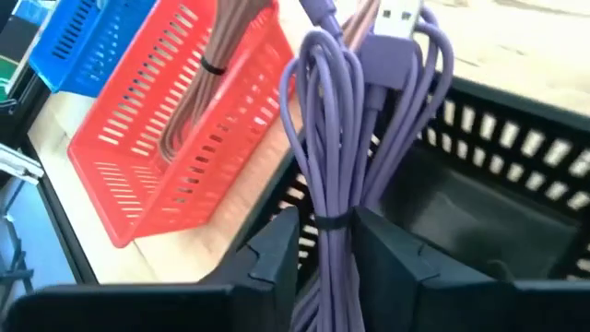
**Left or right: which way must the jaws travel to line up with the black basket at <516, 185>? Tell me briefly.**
right

